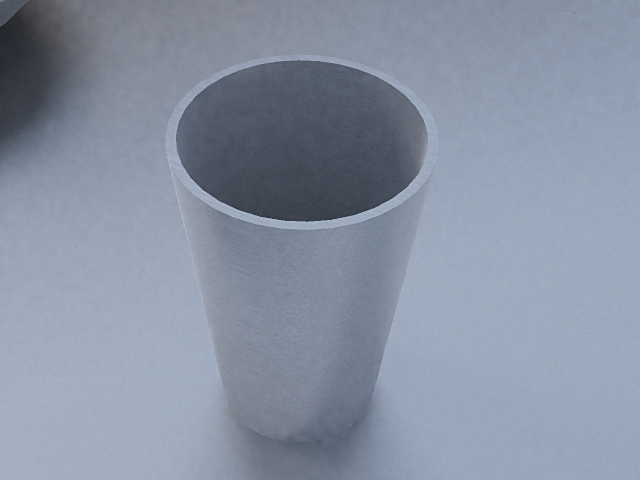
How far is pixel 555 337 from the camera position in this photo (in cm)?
40.2

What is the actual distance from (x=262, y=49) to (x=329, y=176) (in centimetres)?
19.0

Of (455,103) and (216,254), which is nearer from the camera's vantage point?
(216,254)

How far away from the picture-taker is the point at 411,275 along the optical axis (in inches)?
16.67

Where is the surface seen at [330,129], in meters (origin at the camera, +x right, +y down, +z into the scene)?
(0.003, -0.036, 0.346)

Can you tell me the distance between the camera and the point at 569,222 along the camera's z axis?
447mm

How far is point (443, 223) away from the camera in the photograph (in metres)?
0.445

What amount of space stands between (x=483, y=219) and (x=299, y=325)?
0.157 m

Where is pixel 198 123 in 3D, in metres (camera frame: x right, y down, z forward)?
(-0.037, -0.035, 0.323)

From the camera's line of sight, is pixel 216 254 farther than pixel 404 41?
No

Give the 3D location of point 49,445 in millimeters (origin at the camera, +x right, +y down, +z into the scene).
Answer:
(-92, 70, 363)

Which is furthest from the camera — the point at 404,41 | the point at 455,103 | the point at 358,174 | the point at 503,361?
the point at 404,41

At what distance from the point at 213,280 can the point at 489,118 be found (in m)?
0.223

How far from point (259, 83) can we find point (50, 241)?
0.142 meters

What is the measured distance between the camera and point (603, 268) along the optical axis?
42.8 centimetres

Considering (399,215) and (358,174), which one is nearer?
(399,215)

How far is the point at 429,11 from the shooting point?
1.827 feet

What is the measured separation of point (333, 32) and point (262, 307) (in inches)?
10.44

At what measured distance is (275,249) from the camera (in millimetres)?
286

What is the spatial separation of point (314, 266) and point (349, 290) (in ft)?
0.058

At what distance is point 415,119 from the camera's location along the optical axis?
1.042ft

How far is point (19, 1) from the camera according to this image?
489 millimetres

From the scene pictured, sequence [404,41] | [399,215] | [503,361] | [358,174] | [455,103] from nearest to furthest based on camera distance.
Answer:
[399,215]
[358,174]
[503,361]
[455,103]
[404,41]
